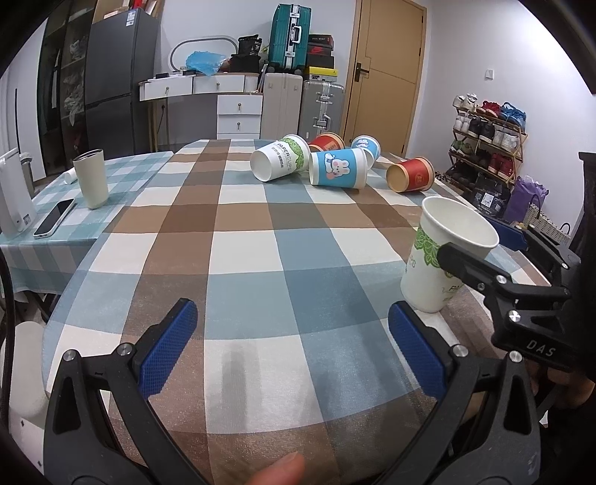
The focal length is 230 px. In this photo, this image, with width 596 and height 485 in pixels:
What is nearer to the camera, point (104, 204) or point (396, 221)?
point (396, 221)

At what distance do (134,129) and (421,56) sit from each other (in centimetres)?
313.7

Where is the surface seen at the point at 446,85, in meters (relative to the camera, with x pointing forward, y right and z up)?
(1.683, 1.685, 1.633)

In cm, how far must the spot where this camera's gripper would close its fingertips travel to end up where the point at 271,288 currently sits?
5.5

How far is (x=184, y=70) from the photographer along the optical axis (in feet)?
4.26

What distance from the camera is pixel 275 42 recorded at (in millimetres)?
1320

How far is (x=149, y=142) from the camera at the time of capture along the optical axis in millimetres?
1707

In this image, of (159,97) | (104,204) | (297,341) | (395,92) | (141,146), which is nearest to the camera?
(297,341)

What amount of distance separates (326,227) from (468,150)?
200.4 cm

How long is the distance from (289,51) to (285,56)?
0.06 m

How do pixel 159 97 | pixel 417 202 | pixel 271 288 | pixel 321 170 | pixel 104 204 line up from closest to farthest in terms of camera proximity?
pixel 271 288 < pixel 321 170 < pixel 417 202 < pixel 104 204 < pixel 159 97

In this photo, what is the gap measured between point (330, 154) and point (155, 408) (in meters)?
0.37

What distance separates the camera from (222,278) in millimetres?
185

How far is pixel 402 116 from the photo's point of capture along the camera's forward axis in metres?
2.25

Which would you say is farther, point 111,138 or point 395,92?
point 395,92

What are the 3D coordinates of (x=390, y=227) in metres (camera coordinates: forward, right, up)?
(0.287, 0.131, 0.009)

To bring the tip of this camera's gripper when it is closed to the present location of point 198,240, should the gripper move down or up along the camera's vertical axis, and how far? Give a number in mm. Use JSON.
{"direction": "up", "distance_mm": 28}

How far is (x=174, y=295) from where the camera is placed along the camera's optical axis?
6.33 inches

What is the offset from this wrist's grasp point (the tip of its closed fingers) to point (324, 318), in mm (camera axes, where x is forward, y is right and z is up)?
(33, 24, -28)

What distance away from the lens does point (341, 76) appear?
75.11 inches

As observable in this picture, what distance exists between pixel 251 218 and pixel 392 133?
2.71 metres

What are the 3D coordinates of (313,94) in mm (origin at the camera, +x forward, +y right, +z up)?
(1557, 164, 1095)

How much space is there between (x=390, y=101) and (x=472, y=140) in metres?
1.10

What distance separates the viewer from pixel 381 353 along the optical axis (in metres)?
0.14

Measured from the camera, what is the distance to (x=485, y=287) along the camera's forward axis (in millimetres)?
95

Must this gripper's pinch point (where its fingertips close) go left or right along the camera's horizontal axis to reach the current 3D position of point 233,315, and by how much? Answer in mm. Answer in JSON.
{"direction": "left", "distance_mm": 43}

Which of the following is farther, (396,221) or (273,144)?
(273,144)
